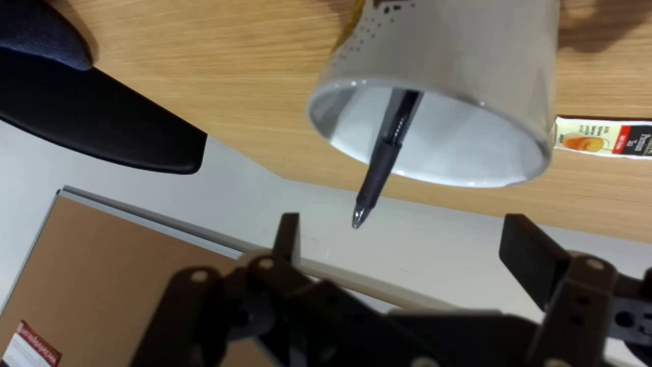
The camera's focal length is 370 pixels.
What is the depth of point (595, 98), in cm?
23.8
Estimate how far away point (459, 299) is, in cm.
61.3
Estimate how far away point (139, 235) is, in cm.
105.0
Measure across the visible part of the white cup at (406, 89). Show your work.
Actual size ~ 8.2 cm
Endpoints: (316, 87), (553, 94)
Size in pixels = sqrt((553 - 316)**2 + (94 - 87)**2) = 237 px
